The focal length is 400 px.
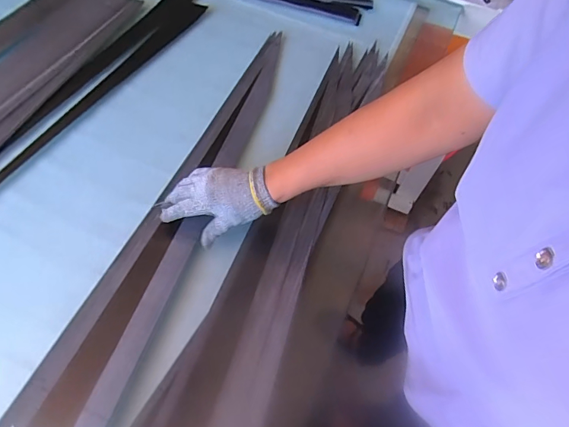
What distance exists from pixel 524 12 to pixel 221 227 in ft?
1.280

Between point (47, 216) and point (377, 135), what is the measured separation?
49.0 cm

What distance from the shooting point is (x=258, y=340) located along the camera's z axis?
506 mm

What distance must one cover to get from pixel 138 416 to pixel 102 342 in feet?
0.353

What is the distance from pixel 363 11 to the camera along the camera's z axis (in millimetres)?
947

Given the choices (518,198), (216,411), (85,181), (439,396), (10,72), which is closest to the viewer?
(518,198)

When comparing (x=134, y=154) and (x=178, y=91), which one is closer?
(x=134, y=154)

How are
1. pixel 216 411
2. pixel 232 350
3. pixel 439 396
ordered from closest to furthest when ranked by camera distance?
1. pixel 439 396
2. pixel 216 411
3. pixel 232 350

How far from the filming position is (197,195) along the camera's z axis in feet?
1.712

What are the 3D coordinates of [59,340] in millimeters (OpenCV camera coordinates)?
(-281, 158, 478)

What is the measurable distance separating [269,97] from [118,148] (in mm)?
287

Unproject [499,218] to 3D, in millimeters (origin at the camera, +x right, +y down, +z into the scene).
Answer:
(152, 4, 289)

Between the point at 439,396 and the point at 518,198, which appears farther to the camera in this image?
the point at 439,396

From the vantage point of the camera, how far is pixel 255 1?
921 mm

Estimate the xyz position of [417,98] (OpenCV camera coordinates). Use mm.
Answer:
(133, -114, 414)

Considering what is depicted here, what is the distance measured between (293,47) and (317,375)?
84.1cm

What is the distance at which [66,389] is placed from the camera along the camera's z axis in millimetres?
445

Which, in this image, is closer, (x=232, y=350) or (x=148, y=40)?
(x=232, y=350)

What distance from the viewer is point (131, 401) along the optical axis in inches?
17.10

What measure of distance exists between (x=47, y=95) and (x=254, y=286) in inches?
20.16

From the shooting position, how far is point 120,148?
67.7 cm

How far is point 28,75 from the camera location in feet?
2.318

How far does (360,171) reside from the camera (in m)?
0.470
